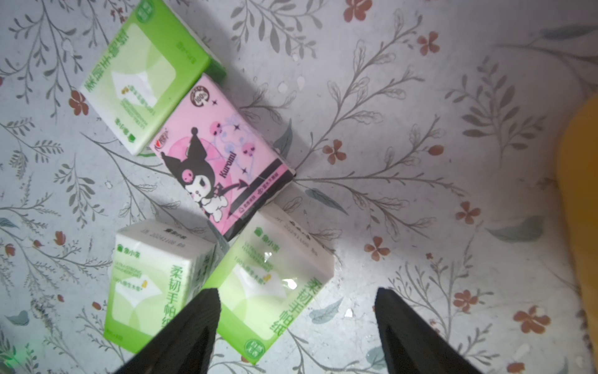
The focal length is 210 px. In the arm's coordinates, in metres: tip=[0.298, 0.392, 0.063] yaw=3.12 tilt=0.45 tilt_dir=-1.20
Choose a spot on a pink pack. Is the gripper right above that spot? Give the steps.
Pink pack: at (219, 157)
Going straight down, the gripper lands at: (303, 282)
Gap right in the picture ≈ -0.047 m
Gap up in the picture ≈ 0.062 m
Picture right, in the arm's axes = (cos(yaw), sin(yaw)) = (cos(3.12), sin(3.12)) = (-1.000, 0.022)
Picture up, in the arm's axes = (-sin(yaw), cos(yaw)) = (-0.022, -1.000)
Move = gap right × picture right + gap up × picture up = -0.047 × (-1.000, 0.022) + 0.062 × (-0.022, -1.000) = (0.046, -0.063) m
Goal = tip + move = (0.298, 0.392) + (0.046, -0.063) = (0.344, 0.329) m
Distance to move = √(0.046² + (-0.063)²) = 0.078 m
Lined up (within 0.02 m)? 0.078 ≥ 0.02, so no
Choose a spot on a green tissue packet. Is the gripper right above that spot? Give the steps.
Green tissue packet: at (154, 60)
Going straight down, the gripper lands at: (303, 282)
Gap right in the picture ≈ -0.083 m
Gap up in the picture ≈ 0.113 m
Picture right, in the arm's axes = (cos(yaw), sin(yaw)) = (cos(3.12), sin(3.12)) = (-1.000, 0.022)
Picture up, in the arm's axes = (-sin(yaw), cos(yaw)) = (-0.022, -1.000)
Move = gap right × picture right + gap up × picture up = -0.083 × (-1.000, 0.022) + 0.113 × (-0.022, -1.000) = (0.081, -0.115) m
Goal = tip + move = (0.298, 0.392) + (0.081, -0.115) = (0.379, 0.277) m
Distance to move = √(0.081² + (-0.115)²) = 0.141 m
Lined up (within 0.02 m)? 0.141 ≥ 0.02, so no
